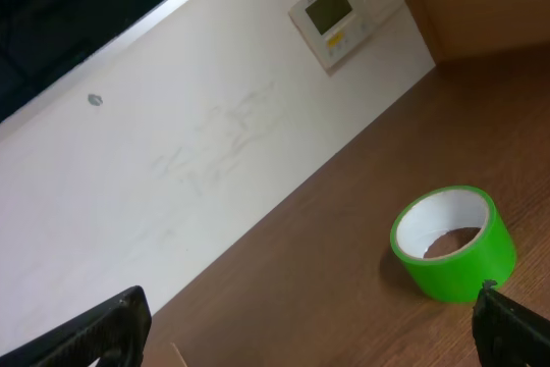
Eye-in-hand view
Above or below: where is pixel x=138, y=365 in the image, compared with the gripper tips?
Below.
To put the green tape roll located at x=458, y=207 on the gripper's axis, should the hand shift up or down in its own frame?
Down.
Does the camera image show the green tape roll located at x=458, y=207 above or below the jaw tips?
Above.
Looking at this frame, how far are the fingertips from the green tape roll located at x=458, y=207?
Approximately 25.1 centimeters.
